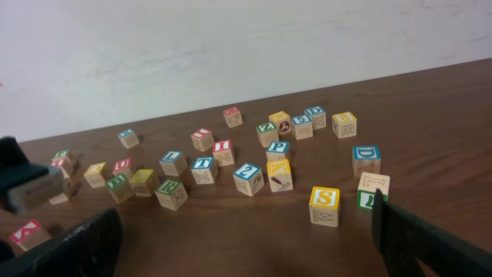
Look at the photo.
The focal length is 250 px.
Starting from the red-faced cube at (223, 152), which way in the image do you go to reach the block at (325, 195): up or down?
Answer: down
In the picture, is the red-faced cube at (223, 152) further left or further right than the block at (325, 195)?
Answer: left
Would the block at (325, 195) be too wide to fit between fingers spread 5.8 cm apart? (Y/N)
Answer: N
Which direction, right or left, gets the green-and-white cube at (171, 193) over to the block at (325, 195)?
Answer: right
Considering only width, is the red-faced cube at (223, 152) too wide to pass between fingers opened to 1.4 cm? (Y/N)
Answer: Y
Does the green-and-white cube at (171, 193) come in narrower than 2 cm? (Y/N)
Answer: N
